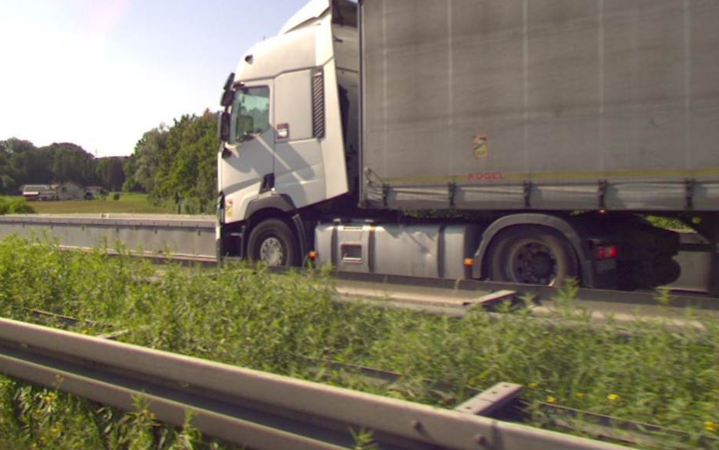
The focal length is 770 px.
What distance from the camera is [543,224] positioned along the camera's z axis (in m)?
9.31

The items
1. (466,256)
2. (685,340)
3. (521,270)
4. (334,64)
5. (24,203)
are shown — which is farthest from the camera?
(24,203)

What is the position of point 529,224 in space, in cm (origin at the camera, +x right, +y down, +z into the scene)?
(205, -1, 958)

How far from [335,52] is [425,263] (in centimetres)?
292

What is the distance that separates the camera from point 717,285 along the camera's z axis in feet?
24.7

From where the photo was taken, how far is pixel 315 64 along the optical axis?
10134mm

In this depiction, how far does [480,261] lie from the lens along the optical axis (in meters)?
8.71

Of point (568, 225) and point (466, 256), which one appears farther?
point (568, 225)

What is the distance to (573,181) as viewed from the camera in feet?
26.1

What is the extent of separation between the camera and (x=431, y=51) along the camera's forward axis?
8883 millimetres

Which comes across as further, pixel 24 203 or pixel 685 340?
pixel 24 203

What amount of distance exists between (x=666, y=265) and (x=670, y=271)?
66mm

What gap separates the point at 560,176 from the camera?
26.1 feet

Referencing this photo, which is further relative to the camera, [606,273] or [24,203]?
[24,203]

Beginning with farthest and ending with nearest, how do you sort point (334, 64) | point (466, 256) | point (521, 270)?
1. point (334, 64)
2. point (466, 256)
3. point (521, 270)

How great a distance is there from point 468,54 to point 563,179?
1.81m

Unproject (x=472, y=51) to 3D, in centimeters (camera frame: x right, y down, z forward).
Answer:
(125, -187, 861)

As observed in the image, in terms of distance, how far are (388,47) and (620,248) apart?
3.49m

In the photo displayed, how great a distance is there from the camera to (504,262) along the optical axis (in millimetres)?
8480

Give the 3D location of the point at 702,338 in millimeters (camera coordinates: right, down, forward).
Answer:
(1478, 473, 3476)

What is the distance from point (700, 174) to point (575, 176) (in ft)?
3.73

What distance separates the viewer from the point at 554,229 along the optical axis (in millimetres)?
8787

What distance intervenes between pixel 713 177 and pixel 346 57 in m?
4.58
